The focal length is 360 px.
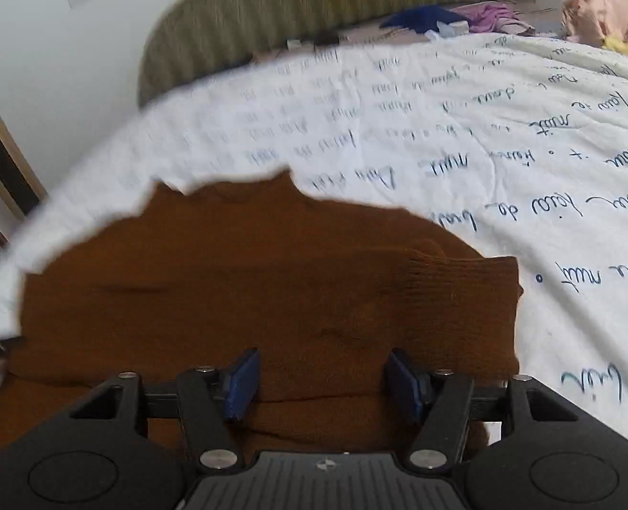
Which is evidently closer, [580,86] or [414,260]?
[414,260]

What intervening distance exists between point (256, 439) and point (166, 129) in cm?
50.8

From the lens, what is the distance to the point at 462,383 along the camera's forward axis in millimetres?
85

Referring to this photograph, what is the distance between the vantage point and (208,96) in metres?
0.57

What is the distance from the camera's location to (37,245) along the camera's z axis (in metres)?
0.38

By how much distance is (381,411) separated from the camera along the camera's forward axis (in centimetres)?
14.4

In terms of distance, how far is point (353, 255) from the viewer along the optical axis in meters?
0.20

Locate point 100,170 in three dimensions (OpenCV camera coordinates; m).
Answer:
(-0.342, -0.138, 0.484)

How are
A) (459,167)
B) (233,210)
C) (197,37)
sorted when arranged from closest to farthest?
(459,167) < (233,210) < (197,37)

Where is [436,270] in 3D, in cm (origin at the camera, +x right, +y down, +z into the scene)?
(6.2, 0.8, 17.2)

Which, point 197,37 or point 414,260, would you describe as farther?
point 197,37

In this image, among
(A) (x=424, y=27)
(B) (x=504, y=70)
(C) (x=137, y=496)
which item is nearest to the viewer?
(C) (x=137, y=496)

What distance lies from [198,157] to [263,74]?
253mm

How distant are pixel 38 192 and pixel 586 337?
121.3cm

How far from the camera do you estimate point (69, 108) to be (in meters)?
0.91

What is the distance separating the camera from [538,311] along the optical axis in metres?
0.16

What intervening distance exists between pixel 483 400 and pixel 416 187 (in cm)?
20.8

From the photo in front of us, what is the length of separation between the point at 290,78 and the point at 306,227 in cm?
36.8

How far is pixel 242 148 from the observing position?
39.2 centimetres

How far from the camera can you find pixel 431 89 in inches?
14.98

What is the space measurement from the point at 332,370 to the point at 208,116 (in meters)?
0.46

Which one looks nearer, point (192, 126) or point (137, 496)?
point (137, 496)

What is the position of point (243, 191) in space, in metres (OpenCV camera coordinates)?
(-0.065, -0.058, 0.318)
